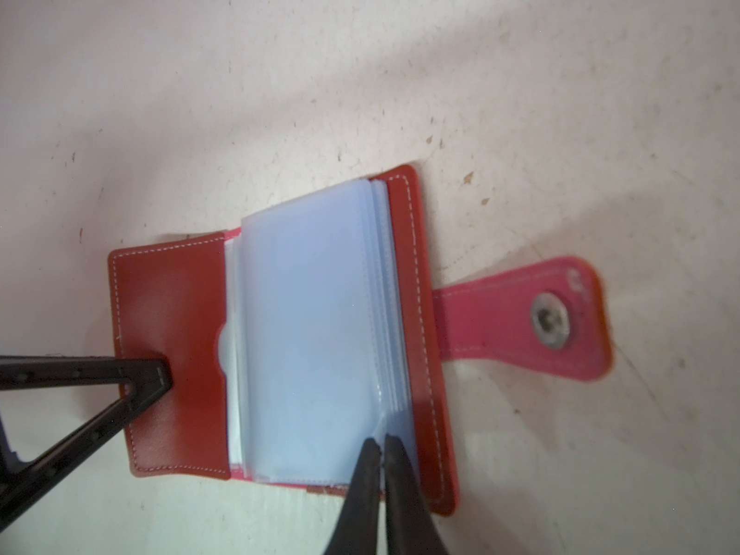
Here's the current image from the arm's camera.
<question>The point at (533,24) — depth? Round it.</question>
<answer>4 in</answer>
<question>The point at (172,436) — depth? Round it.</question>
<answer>6 in</answer>
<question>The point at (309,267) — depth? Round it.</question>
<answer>4 in</answer>
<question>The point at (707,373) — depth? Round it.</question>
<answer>3 in</answer>
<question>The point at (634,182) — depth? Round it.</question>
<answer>3 in</answer>
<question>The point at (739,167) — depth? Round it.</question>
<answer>3 in</answer>
